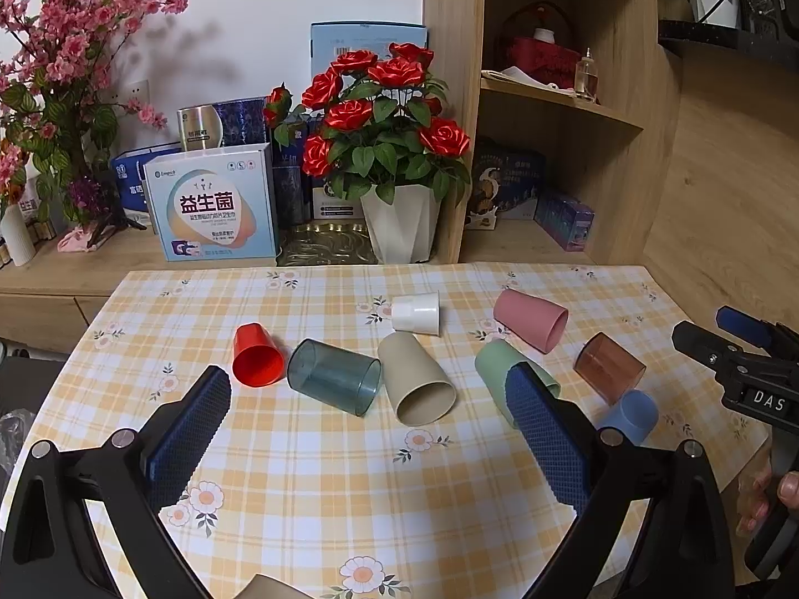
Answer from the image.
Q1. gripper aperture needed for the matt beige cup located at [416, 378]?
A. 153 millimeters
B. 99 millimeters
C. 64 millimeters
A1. C

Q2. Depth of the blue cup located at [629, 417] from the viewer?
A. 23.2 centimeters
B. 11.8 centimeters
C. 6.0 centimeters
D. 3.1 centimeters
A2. A

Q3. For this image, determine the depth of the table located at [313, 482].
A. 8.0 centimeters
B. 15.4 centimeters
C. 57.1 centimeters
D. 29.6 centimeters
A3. D

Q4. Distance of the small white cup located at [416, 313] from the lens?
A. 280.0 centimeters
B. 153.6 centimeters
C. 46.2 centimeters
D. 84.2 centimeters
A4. C

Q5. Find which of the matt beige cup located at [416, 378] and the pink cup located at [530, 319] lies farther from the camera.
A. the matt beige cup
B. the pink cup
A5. B

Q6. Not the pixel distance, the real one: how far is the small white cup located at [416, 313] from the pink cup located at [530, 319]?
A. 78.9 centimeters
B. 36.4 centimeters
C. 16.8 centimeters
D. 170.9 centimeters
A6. C

